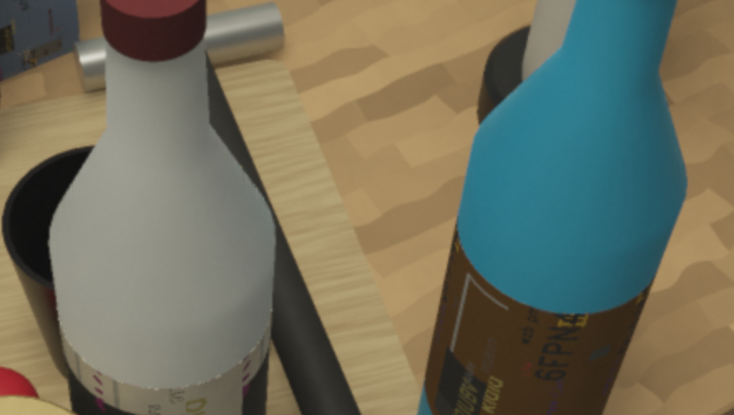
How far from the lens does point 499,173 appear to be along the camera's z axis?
0.519 metres

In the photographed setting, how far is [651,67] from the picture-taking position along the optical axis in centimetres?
48.3

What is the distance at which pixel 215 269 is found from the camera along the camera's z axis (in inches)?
18.80

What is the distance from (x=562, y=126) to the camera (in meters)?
0.497

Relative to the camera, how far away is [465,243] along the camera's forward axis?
553 millimetres

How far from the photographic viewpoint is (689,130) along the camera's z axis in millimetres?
810

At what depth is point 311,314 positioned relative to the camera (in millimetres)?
686

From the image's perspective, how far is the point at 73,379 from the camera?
0.535 metres
